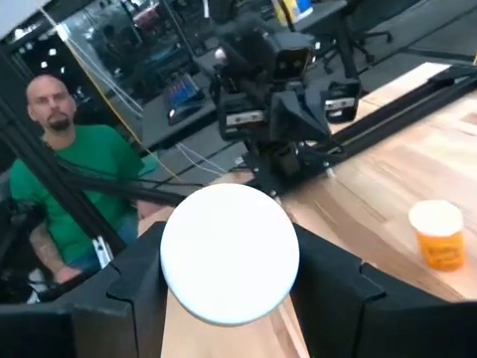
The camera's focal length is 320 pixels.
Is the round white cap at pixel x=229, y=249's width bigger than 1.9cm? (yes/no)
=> Yes.
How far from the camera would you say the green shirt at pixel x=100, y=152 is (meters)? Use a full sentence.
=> The range from the camera to the green shirt at pixel x=100, y=152 is 1.345m.
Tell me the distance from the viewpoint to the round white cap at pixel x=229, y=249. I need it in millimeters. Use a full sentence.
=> The depth of the round white cap at pixel x=229, y=249 is 81mm.
